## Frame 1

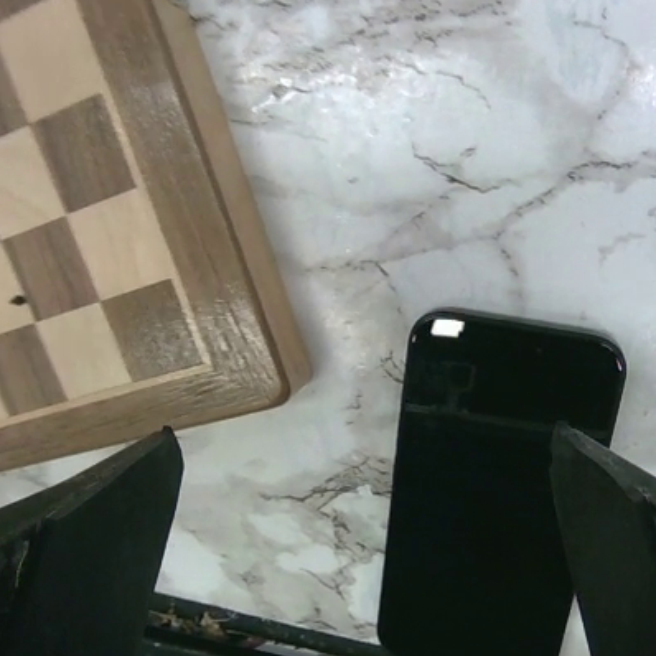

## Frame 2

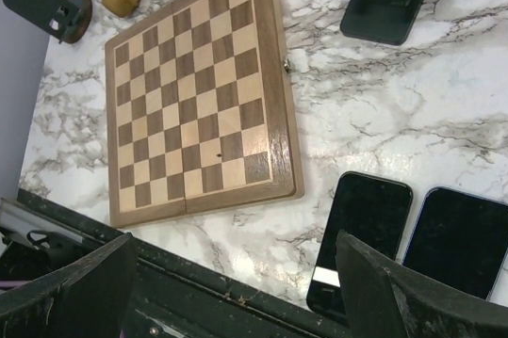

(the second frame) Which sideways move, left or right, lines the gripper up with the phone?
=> right
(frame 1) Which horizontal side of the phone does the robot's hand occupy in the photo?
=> left
